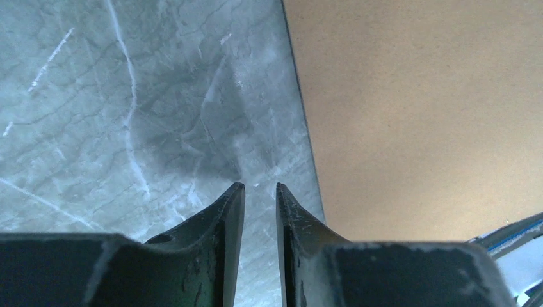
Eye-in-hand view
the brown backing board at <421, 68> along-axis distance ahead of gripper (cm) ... 4.9
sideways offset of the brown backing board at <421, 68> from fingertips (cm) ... 8.6 right
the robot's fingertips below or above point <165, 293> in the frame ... above
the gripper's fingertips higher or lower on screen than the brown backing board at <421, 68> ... lower
